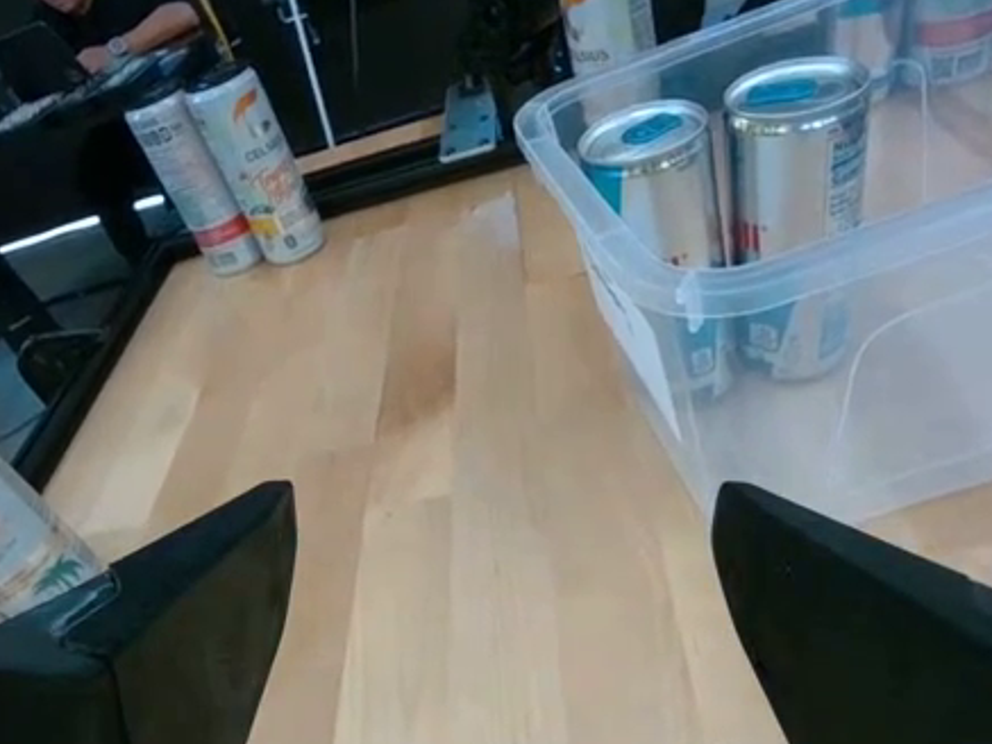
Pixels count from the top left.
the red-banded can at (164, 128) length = 15.3 centimeters
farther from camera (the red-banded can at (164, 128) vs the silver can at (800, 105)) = the red-banded can
